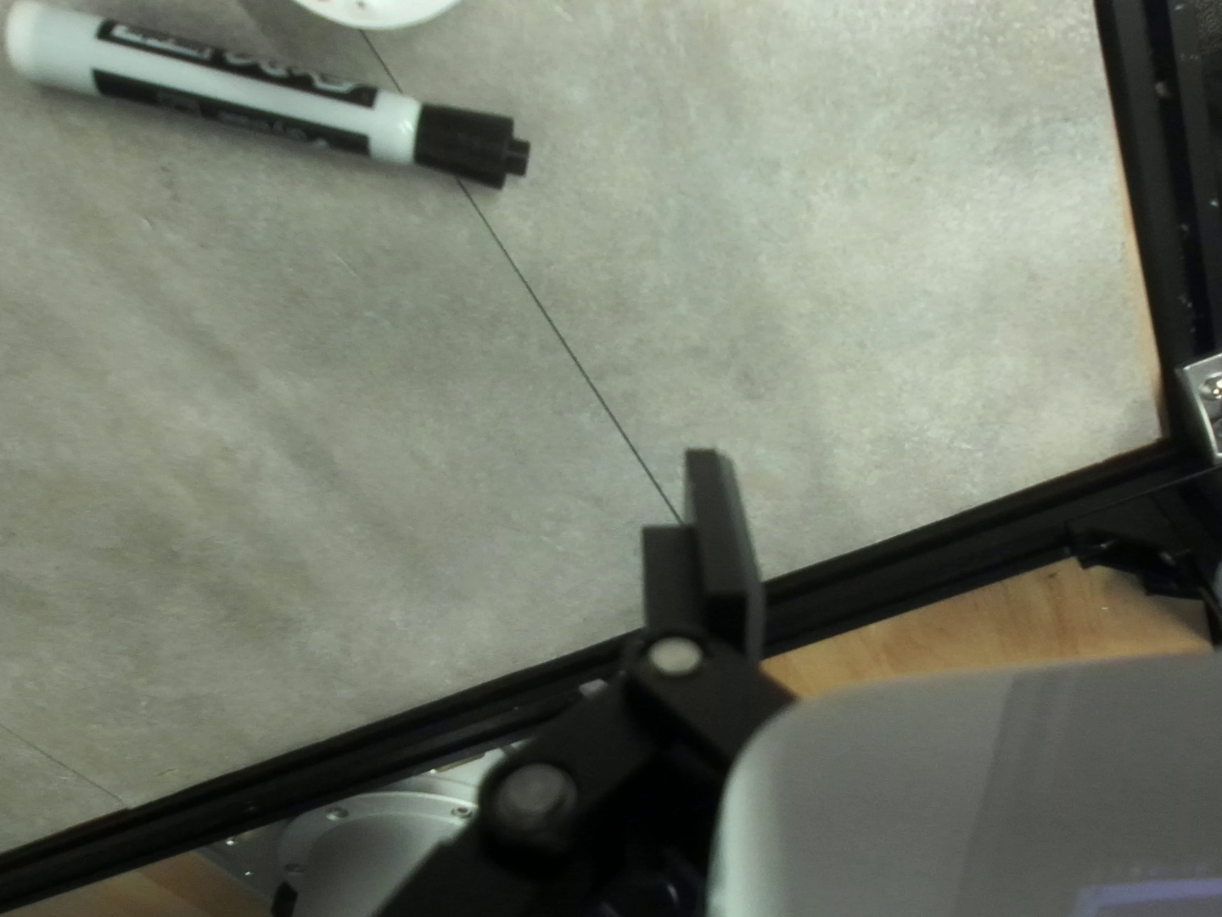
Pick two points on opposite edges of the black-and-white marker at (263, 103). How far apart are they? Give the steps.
Real span ≈ 1.6 cm
Edges: (257, 131), (273, 64)
Span in the image = √((273 − 257)² + (131 − 64)²) = 69 px
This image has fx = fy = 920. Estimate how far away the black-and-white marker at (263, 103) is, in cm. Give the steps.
Depth = focal length × real span ÷ span in the image = 920 × 1.6 ÷ 69 = 21.3 cm
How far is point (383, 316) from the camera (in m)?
0.270
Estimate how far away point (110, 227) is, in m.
0.252
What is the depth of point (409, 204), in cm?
25.0
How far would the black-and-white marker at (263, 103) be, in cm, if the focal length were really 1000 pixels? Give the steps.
Depth = focal length × real span ÷ span in the image = 1000 × 1.6 ÷ 69 = 23.2 cm
